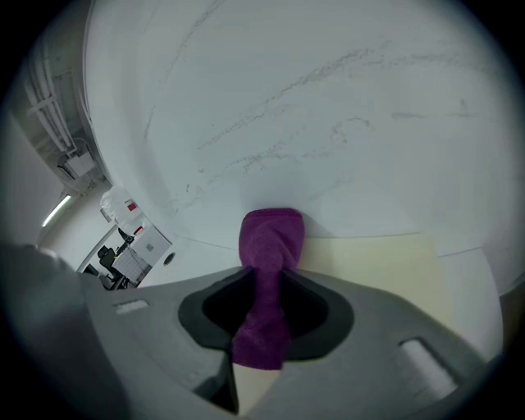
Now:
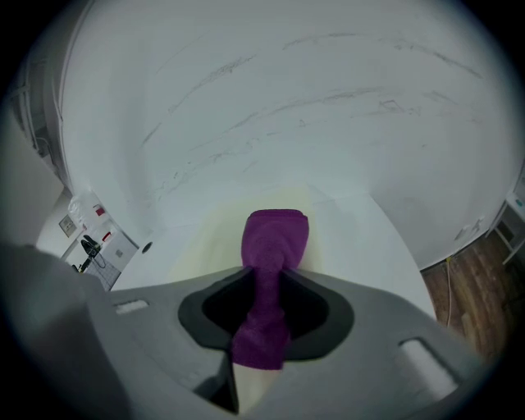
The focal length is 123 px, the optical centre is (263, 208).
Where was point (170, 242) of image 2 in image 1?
[191, 264]
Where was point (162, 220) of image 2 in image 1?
[184, 231]
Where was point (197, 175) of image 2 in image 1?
[216, 193]
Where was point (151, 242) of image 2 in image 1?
[174, 253]
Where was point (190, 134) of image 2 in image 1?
[195, 117]
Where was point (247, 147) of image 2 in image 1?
[333, 142]
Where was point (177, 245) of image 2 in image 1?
[197, 274]
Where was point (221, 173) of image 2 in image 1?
[261, 196]
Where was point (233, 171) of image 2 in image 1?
[287, 194]
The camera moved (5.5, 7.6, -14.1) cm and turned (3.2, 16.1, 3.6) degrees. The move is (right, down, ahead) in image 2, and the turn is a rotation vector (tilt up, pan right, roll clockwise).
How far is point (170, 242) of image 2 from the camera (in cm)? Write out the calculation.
Match in image 1: (191, 264)
Lens distortion: too large to triangulate
Depth by eye ≈ 38.5 cm
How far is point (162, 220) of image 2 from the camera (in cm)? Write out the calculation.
Match in image 1: (184, 231)
Lens distortion: too large to triangulate
Depth by eye ≈ 45.0 cm
